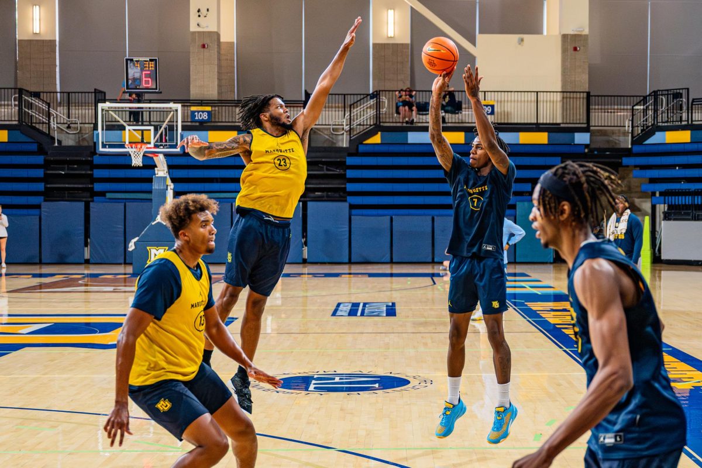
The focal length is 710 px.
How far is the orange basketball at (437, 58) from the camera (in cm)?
553.1
